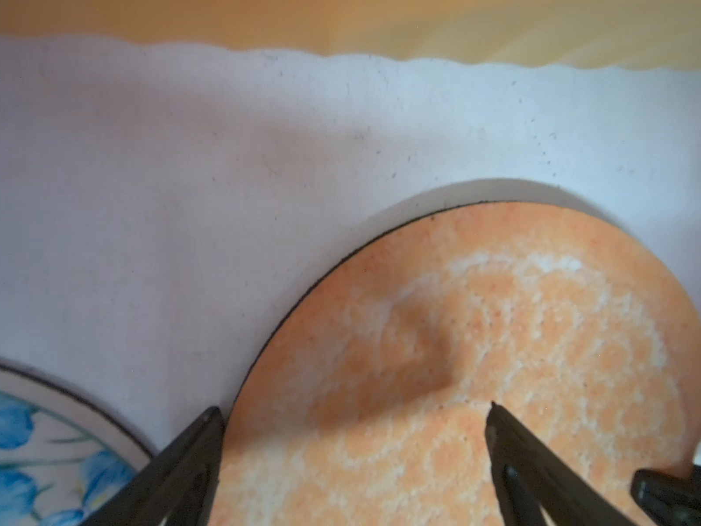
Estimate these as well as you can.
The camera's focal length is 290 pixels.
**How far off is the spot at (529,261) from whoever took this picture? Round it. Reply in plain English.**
Around 12 cm.

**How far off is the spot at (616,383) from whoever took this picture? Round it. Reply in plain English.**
Around 13 cm.

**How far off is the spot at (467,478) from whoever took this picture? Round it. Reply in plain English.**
Around 12 cm.

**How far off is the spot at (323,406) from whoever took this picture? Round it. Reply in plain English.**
Around 10 cm.

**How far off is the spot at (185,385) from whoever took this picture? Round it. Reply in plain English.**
Around 9 cm.

